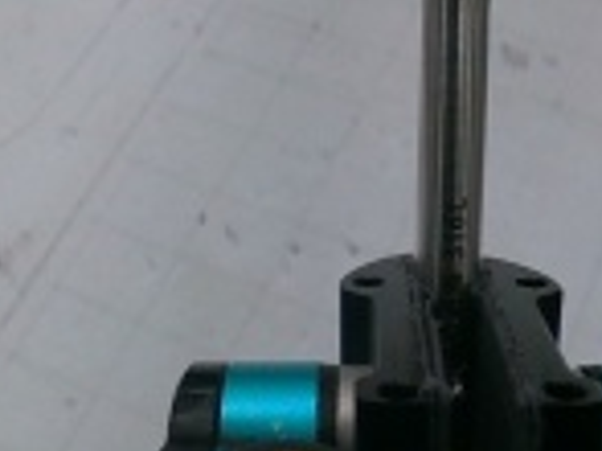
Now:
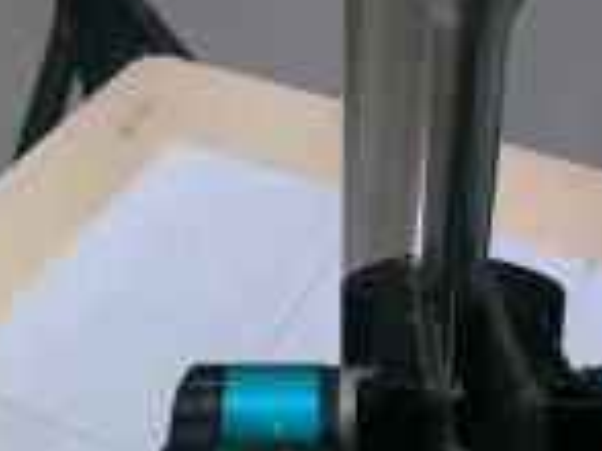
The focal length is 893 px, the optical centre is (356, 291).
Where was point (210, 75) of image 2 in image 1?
out of view
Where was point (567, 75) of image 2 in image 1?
out of view
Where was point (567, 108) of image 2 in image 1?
out of view
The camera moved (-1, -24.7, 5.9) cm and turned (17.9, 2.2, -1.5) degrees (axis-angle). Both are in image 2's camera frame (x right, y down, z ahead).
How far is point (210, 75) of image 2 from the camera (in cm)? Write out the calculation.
In image 1: out of view, so can't triangulate
Estimated depth ≈ 61.2 cm
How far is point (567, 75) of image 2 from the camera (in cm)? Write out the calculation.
In image 1: out of view, so can't triangulate
Estimated depth ≈ 171.4 cm
